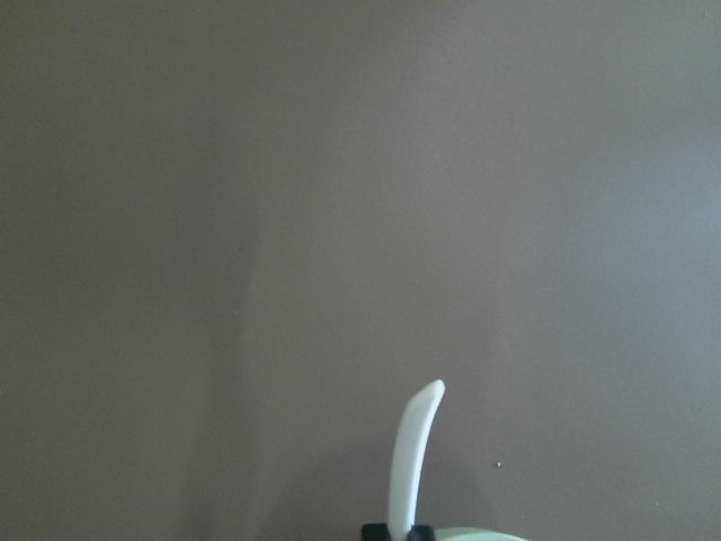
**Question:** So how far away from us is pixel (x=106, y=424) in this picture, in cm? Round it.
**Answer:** 24 cm from the camera.

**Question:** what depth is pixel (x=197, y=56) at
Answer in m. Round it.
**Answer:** Close to 0.27 m.

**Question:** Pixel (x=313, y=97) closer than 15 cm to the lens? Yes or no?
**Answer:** No.

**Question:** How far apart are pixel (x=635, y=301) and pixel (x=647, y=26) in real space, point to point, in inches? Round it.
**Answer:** roughly 8 in

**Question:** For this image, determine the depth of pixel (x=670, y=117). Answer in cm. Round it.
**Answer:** 36 cm, roughly.

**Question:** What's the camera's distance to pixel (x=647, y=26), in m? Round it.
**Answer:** 0.36 m, roughly.

